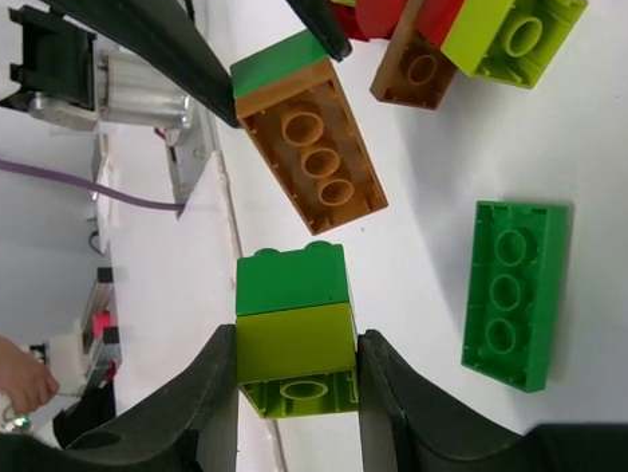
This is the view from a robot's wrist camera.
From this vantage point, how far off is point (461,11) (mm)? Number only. 180
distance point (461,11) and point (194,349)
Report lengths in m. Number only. 0.417
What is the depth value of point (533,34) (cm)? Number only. 17.7
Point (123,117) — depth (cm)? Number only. 50.1
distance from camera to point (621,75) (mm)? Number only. 164
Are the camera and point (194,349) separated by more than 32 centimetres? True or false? true
